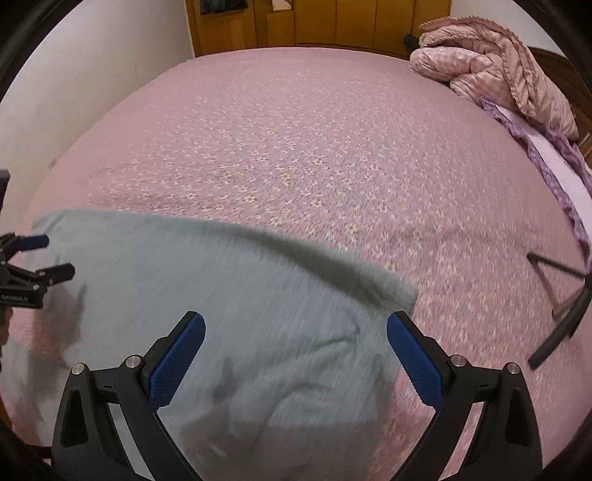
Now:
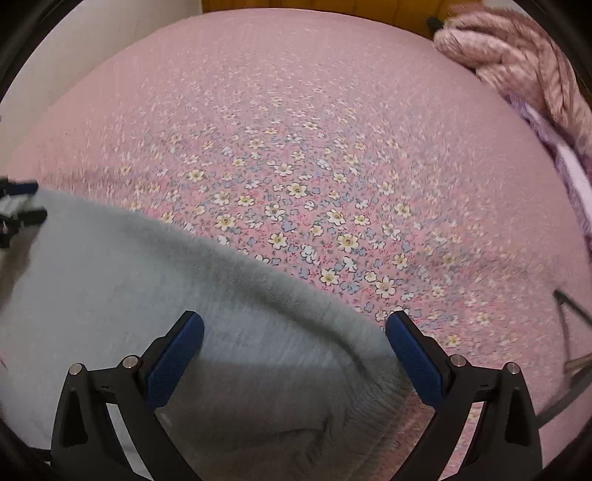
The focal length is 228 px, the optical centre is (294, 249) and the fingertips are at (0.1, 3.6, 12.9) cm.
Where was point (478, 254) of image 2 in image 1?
[439, 228]
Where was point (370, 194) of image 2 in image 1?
[361, 200]
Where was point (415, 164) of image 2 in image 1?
[390, 178]
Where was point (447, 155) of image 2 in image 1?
[415, 168]
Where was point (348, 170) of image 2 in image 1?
[346, 188]
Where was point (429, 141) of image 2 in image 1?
[401, 160]
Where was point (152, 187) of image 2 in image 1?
[218, 206]
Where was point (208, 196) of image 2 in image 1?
[261, 209]
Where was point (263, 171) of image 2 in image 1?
[293, 194]
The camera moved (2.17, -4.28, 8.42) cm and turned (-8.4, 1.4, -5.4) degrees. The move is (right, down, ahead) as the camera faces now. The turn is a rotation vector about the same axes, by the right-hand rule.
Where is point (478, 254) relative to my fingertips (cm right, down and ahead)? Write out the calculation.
Same point in image 1: (439, 228)
Lens distortion: significant, but it mostly cancels in the depth
Corrected for the turn = (439, 228) rotated by (8.4, -1.4, 5.4) degrees = (437, 208)
Parallax in y = 208 − 254 = -46 px
Pixels from centre = 208 − 249 = -41 px
Depth = (focal length × move down − pixels from centre × move ahead) / parallax = (228 × (-4.28) − (-41) × 8.42) / (-46) = (-975.84 − (-345.22)) / (-46) = -630.62 / (-46) = 13.7 cm
Right of the camera ≈ 14.5 cm
Down from the camera ≈ 0.4 cm
From the fingertips = (right, down, depth) − fingertips = (14.5, 0.4, 13.7) − (0.1, 3.6, 12.9) = (14.4, -3.2, 0.8) cm
Would closing now pinch that exact spot? no
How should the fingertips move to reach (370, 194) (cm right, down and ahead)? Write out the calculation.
Same point in image 1: (361, 200)
Lens distortion: small
Corrected for the turn = (361, 200) rotated by (8.4, -1.4, 5.4) degrees = (364, 171)
Parallax in y = 171 − 194 = -23 px
Pixels from centre = 171 − 249 = -78 px
Depth = (focal length × move down − pixels from centre × move ahead) / parallax = (228 × (-4.28) − (-78) × 8.42) / (-23) = (-975.84 − (-656.76)) / (-23) = -319.08 / (-23) = 13.9 cm
Right of the camera ≈ 4.9 cm
Down from the camera ≈ -3.6 cm
From the fingertips = (right, down, depth) − fingertips = (4.9, -3.6, 13.9) − (0.1, 3.6, 12.9) = (4.8, -7.2, 1.0) cm
Would closing now pinch that exact spot? no
